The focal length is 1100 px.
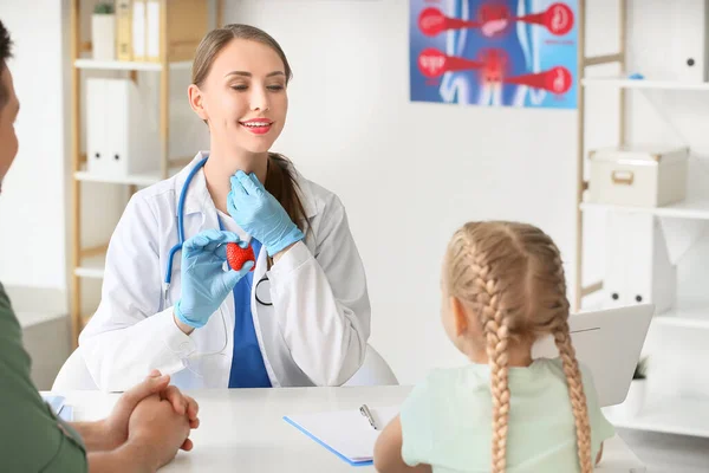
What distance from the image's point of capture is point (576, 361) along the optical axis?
1442 millimetres

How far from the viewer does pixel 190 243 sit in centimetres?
200

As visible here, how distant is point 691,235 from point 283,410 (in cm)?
215

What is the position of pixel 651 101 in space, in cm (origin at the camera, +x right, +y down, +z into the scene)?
(97, -44, 359)

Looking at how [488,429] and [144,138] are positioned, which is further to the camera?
[144,138]

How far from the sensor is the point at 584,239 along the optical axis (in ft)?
12.4

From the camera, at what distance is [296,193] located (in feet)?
7.51

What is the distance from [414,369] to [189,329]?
6.98 feet

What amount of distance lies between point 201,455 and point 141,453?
0.39ft

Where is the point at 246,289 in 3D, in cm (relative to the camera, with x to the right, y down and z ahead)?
(-22, 11, 219)

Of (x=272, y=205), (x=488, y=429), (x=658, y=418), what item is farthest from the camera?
(x=658, y=418)

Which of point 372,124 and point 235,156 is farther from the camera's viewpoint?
point 372,124

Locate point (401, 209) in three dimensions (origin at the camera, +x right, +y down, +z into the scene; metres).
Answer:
(0.17, -0.10, 4.01)

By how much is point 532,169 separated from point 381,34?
0.74 meters

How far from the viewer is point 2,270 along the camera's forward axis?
4234 mm

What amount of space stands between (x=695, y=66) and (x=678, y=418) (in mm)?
1111

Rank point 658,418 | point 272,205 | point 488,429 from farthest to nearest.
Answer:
point 658,418
point 272,205
point 488,429

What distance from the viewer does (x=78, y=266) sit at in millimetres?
4062

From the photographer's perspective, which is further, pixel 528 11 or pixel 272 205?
pixel 528 11

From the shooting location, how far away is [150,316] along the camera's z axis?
2.14 metres

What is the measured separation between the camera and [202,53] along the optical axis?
224 cm

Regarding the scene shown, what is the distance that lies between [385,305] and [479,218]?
1.59 ft

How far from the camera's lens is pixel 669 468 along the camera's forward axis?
3379 millimetres
